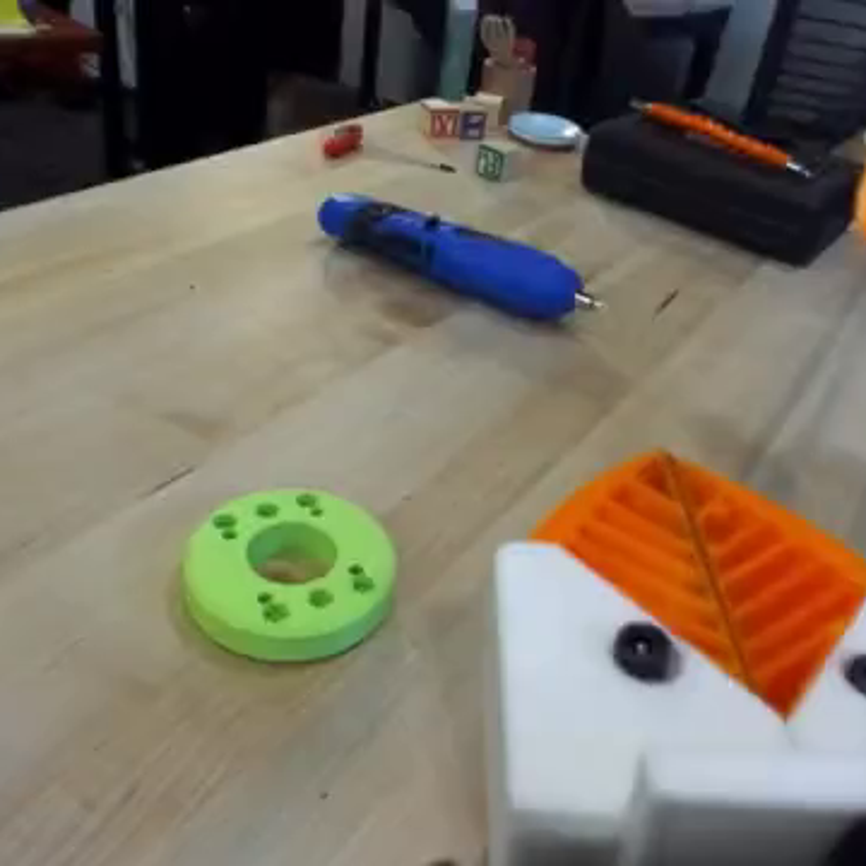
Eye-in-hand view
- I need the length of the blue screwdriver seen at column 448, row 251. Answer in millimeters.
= 216
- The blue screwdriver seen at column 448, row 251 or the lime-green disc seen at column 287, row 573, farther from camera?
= blue screwdriver
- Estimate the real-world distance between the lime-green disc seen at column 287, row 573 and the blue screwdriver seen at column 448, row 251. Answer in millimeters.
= 308
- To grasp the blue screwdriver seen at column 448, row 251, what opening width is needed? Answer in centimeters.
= 5
